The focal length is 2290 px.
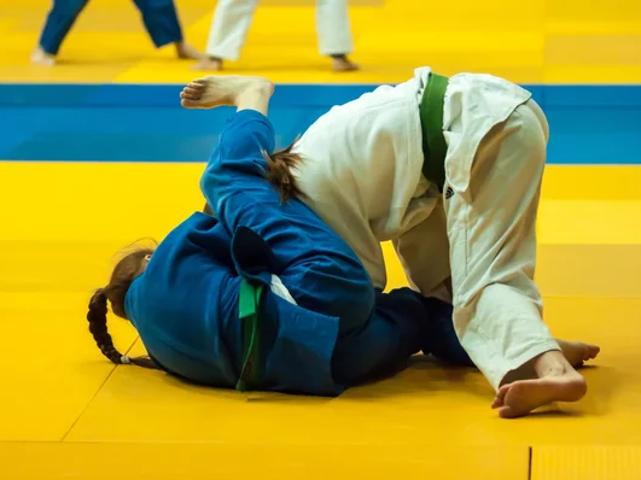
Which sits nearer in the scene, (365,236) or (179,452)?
(179,452)

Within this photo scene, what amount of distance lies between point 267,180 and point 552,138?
201 inches

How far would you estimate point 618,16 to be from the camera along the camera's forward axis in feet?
48.6

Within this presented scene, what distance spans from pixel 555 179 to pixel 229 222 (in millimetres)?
3917

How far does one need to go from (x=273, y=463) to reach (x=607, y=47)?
28.9ft

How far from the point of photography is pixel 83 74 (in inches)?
474

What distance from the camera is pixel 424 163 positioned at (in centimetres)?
517

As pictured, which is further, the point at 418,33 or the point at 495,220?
the point at 418,33

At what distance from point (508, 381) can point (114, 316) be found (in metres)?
1.69

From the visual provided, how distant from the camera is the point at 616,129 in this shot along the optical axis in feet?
34.1

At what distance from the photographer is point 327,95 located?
36.5ft

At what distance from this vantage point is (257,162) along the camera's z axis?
16.9 feet

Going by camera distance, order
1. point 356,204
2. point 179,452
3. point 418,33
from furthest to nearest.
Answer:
point 418,33
point 356,204
point 179,452

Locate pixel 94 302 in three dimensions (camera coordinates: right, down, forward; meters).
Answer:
(-0.52, 0.14, 5.32)

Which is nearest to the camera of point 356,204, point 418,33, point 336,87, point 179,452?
point 179,452

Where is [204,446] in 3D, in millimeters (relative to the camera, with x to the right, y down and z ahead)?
(-225, 402, 4453)

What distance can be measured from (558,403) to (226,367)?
0.72m

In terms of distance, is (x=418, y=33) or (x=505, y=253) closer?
(x=505, y=253)

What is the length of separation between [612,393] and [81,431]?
116 centimetres

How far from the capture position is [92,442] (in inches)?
178

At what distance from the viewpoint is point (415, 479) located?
13.6 ft

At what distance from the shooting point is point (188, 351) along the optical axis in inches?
194

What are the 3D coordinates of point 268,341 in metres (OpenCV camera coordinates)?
(-0.11, 0.22, 4.84)
